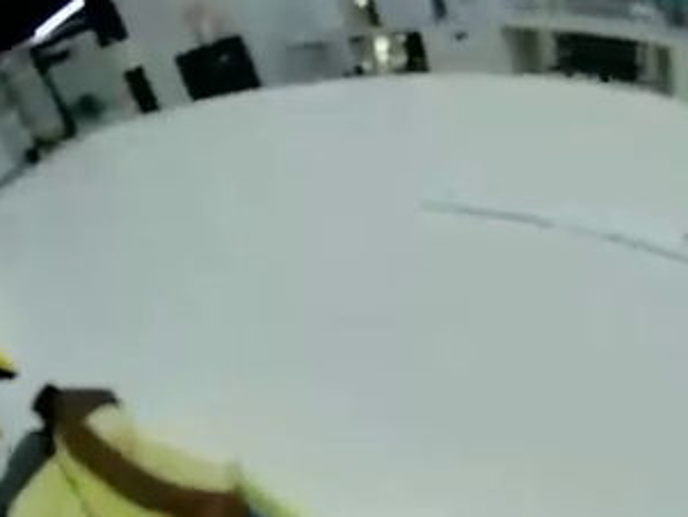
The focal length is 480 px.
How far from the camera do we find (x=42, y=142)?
5179 millimetres

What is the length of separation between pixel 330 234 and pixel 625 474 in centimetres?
32.2

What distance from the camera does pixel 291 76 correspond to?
278.2 cm

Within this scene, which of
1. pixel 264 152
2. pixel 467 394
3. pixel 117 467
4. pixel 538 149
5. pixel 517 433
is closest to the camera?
pixel 117 467

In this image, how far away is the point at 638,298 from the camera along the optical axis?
30.1 centimetres

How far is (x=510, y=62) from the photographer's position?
212.8 cm

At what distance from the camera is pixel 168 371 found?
0.324 m

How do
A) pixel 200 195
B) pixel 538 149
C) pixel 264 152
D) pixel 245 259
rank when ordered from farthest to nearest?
pixel 264 152
pixel 200 195
pixel 538 149
pixel 245 259

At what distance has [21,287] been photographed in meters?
0.549

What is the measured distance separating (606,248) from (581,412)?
0.588 feet

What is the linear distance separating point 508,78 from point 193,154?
634 millimetres

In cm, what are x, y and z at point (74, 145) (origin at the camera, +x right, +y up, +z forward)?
(-98.5, 49.4, 160.7)

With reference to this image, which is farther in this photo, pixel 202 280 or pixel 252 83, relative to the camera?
pixel 252 83

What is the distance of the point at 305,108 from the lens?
3.074ft

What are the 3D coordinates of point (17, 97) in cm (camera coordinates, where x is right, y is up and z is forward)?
(-386.3, 235.4, 483.6)

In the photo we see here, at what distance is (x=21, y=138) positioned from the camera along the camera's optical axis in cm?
500.9

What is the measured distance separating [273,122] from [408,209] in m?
0.511

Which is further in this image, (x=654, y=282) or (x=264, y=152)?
(x=264, y=152)

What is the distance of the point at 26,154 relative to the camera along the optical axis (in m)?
5.075

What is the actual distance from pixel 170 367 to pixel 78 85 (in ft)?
20.019

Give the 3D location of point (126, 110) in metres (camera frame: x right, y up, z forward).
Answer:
(-2.466, 1.923, 5.218)

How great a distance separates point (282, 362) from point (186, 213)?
341 millimetres

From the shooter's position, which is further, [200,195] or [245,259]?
[200,195]
